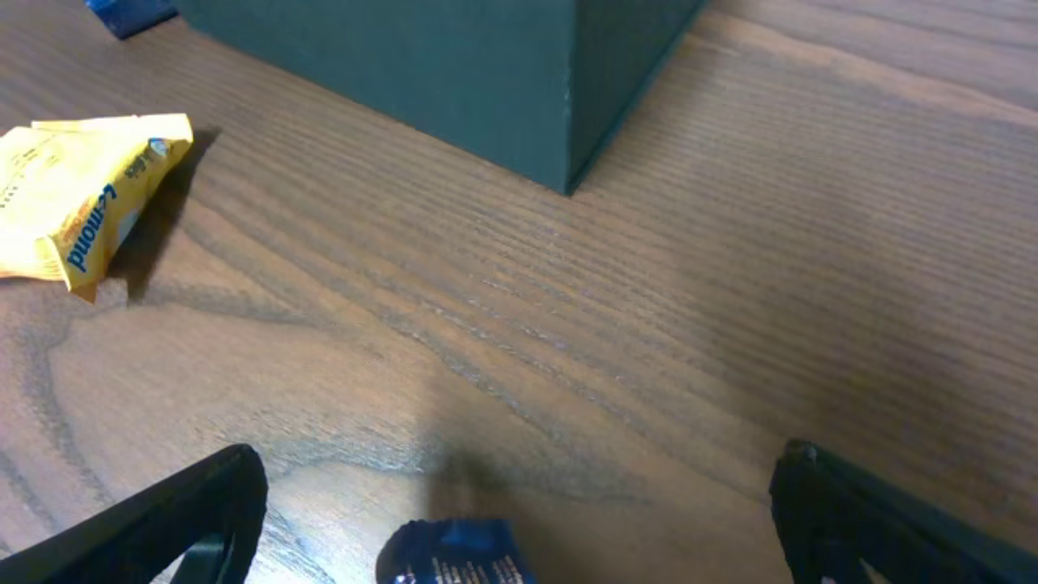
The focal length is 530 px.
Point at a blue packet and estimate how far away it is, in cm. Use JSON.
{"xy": [456, 550], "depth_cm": 11.9}
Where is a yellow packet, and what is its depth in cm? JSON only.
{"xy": [85, 167], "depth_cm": 17.6}
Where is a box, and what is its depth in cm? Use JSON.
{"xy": [513, 75], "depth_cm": 15.0}
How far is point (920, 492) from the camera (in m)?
0.136
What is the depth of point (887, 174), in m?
0.184
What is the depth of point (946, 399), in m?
0.147
